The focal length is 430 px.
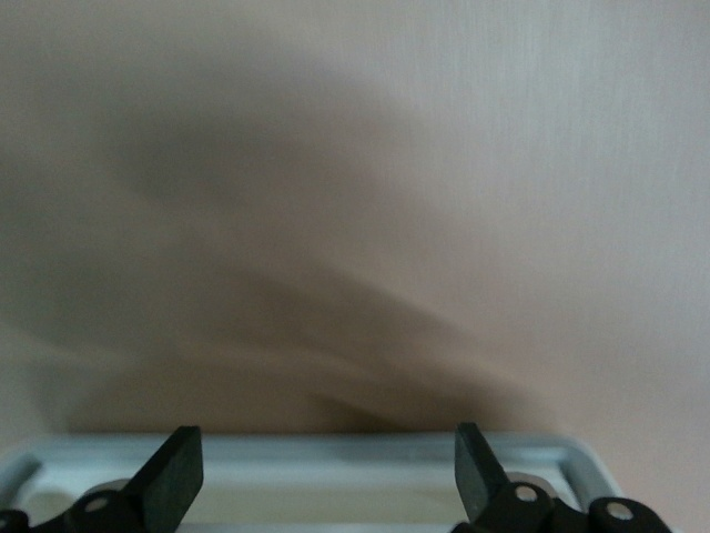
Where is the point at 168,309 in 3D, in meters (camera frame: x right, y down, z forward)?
(-0.084, 0.017, 0.189)

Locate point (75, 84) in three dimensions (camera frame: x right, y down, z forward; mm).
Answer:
(-102, -67, 153)

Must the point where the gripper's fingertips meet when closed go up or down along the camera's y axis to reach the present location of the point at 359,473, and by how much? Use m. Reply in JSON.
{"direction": "down", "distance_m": 0.030}

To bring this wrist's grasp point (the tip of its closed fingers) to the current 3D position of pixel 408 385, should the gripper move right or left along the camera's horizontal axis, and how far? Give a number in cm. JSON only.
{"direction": "right", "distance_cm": 3.4}

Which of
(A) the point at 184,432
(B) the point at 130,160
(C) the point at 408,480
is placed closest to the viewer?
(A) the point at 184,432

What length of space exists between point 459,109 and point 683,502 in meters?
0.232

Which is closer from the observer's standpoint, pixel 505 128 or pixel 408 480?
pixel 505 128

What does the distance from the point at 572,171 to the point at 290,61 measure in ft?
0.358

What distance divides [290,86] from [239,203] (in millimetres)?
48

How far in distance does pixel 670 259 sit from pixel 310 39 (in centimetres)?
16.0

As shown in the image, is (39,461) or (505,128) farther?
(39,461)

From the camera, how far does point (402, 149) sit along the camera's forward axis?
0.516ft

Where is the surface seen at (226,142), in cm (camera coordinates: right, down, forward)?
(-4.9, -4.8, 15.9)

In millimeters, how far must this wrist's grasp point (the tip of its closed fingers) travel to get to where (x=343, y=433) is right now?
52

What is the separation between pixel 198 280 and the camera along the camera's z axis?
182 millimetres

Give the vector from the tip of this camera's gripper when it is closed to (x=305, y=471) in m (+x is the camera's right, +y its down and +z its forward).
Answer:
(-0.014, 0.029, 0.032)

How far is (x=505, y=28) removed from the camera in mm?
140

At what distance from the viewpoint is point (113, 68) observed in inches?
5.92

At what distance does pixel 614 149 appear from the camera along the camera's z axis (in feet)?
0.505

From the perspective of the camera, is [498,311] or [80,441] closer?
[498,311]

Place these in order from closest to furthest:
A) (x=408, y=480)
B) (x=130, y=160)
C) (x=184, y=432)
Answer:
(x=184, y=432)
(x=130, y=160)
(x=408, y=480)

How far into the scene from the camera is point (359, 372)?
198mm

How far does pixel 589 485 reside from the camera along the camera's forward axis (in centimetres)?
18.3

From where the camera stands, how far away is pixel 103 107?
6.12 inches

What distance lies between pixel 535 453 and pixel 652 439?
0.062m

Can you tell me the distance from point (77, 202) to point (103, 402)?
10.2 centimetres

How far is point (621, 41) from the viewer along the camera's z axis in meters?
0.140
